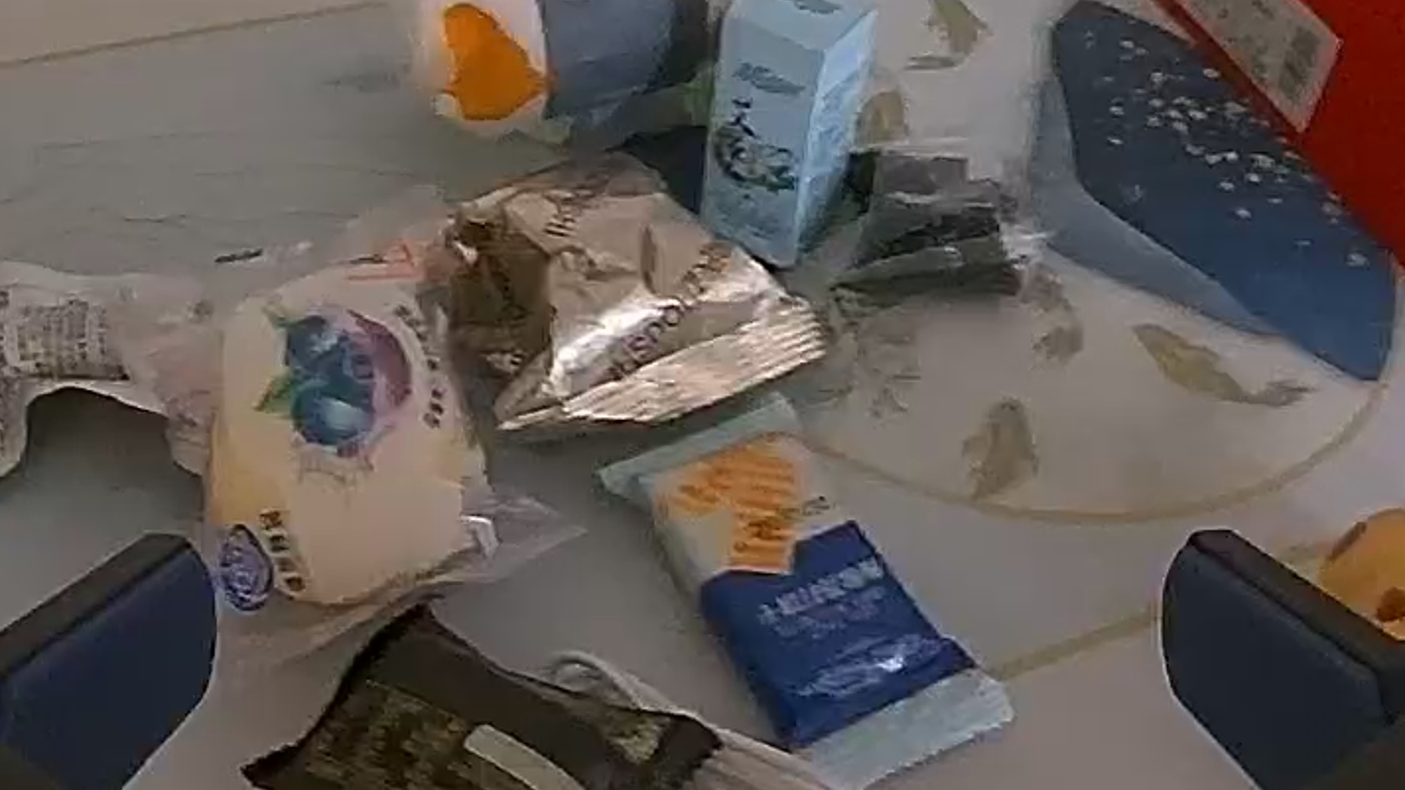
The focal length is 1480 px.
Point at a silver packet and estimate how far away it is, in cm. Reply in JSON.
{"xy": [602, 300], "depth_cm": 33.1}
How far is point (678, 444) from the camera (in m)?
0.342
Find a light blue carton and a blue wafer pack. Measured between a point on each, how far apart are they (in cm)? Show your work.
Light blue carton: pixel (799, 34), depth ~ 36.3 cm
Blue wafer pack: pixel (854, 674), depth ~ 28.9 cm
Gap across the image ~ 13.8 cm
Depth gap = 36.3 - 28.9 = 7.4 cm
Total distance = sqrt(gap across the image**2 + depth gap**2) = sqrt(13.8**2 + 7.4**2) = 15.7 cm
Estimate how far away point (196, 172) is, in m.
0.412
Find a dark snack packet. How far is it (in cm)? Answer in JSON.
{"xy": [535, 781], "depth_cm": 24.7}
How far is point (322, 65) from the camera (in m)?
0.456
